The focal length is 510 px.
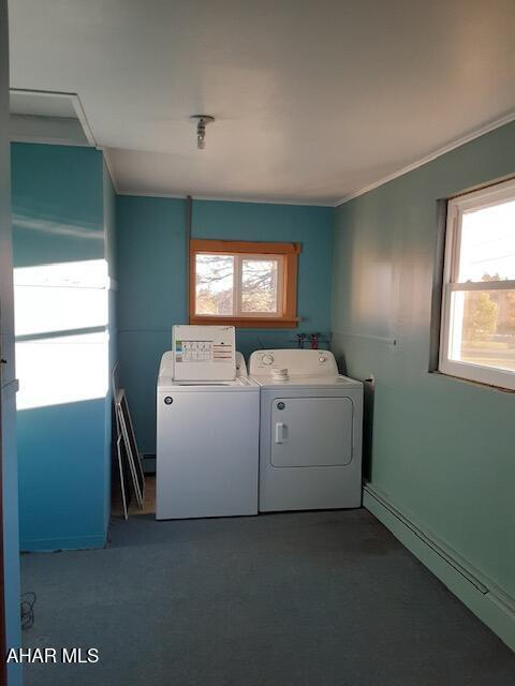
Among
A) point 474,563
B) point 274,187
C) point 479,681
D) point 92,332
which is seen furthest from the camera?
point 274,187

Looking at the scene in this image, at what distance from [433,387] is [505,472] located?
2.31ft

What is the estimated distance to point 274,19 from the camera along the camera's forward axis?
1.60 meters

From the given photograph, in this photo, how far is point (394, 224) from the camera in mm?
3469

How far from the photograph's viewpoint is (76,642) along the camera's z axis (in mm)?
2244

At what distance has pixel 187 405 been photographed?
11.4 feet

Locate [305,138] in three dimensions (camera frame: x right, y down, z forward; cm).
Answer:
(26, -112, 280)

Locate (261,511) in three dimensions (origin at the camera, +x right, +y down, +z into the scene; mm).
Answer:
(27, 1199, 3635)

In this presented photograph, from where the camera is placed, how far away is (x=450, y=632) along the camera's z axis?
92.7 inches

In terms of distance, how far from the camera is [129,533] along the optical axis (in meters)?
3.31

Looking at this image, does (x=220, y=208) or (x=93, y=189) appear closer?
(x=93, y=189)

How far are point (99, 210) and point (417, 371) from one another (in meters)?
2.13

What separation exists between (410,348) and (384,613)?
1.52 meters

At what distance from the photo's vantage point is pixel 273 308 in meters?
4.70

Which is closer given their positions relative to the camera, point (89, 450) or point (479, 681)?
point (479, 681)

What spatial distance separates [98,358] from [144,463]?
1.73 m

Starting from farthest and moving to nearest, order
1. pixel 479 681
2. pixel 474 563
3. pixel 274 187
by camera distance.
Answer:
pixel 274 187, pixel 474 563, pixel 479 681

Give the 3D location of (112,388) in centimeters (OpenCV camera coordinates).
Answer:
(-104, 32, 365)

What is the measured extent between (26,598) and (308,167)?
2.99 metres

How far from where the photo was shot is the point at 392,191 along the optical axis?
11.5 feet

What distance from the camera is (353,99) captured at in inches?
87.7

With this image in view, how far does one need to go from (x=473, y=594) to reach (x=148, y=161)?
3085 millimetres

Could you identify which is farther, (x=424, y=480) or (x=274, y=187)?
(x=274, y=187)
